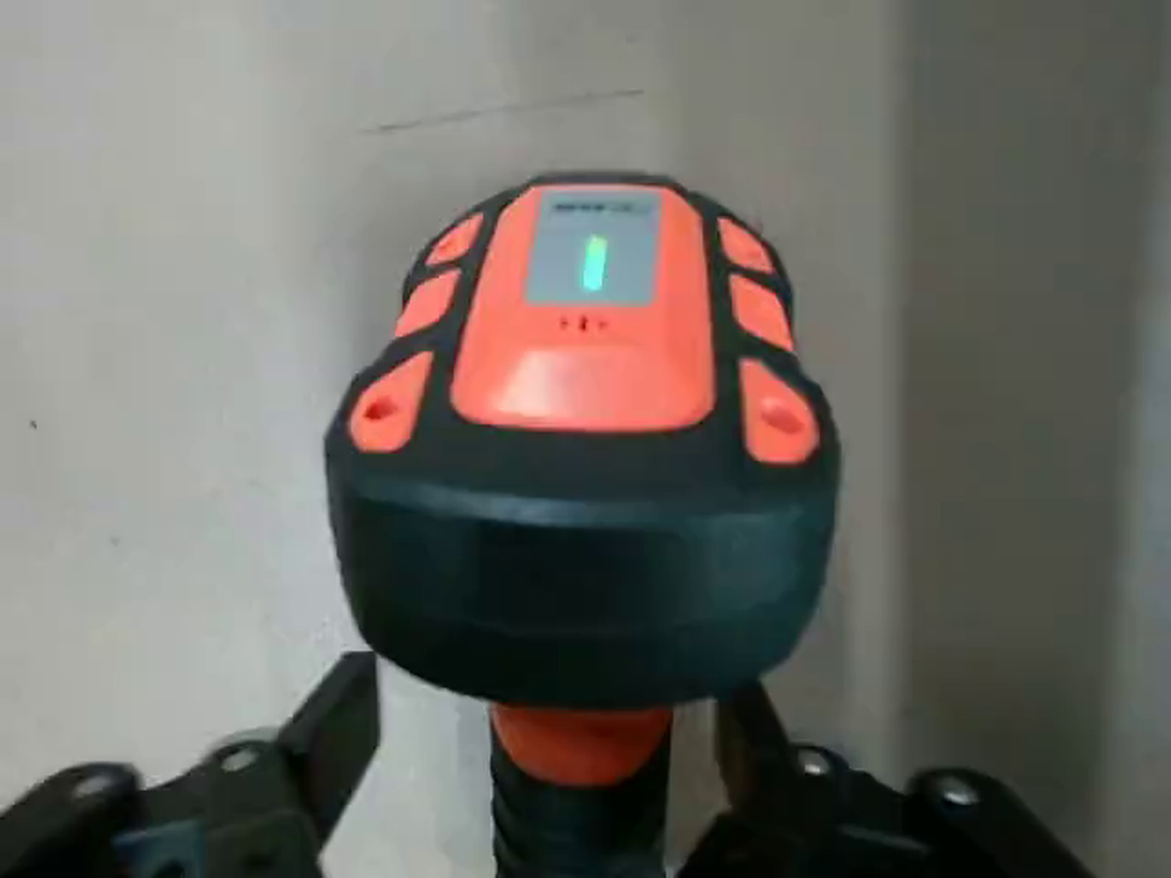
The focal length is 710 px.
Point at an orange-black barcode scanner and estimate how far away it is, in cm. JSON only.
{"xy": [582, 449], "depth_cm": 8.3}
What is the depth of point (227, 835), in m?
0.08
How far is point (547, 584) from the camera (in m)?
0.08
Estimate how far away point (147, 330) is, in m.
0.17
